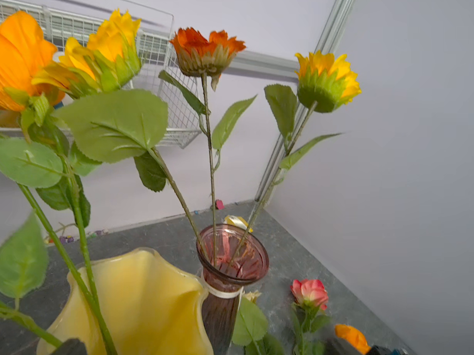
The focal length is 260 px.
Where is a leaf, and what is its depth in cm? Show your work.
Position in the image: (116, 122)
Endpoints: (73, 137), (166, 109)
Size in pixels = √((166 - 73)² + (137 - 109)²) = 97 px
Physical size ≈ 8.0 cm
Depth = focal length · physical size / size in pixels = 260 · 8.0 / 97 = 21.4 cm
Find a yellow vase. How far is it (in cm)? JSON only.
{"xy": [152, 297], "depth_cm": 28.6}
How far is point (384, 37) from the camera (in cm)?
56.9
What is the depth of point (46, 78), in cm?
18.7
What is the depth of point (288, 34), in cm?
60.7
